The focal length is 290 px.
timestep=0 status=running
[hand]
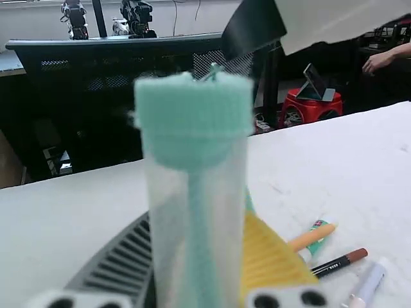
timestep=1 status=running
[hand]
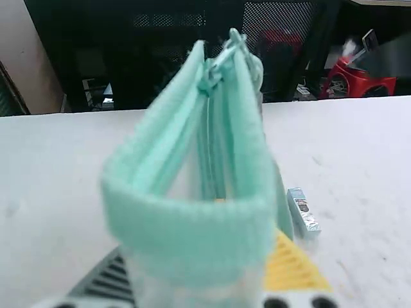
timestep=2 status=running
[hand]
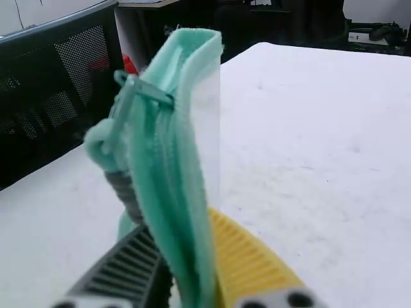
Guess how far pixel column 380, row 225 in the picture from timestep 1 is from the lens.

321 mm from the camera.

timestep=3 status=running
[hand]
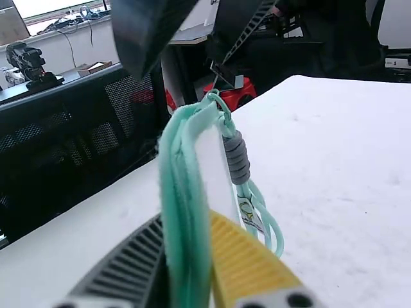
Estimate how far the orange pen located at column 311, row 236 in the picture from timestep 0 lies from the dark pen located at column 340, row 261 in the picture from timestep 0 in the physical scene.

~35 mm

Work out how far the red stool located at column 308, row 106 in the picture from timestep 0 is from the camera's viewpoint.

It's about 1543 mm away.

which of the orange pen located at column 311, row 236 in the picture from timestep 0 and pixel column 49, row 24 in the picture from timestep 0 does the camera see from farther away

Pixel column 49, row 24 in the picture from timestep 0 is further.

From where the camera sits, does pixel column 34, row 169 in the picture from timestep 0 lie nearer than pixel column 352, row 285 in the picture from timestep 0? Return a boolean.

false

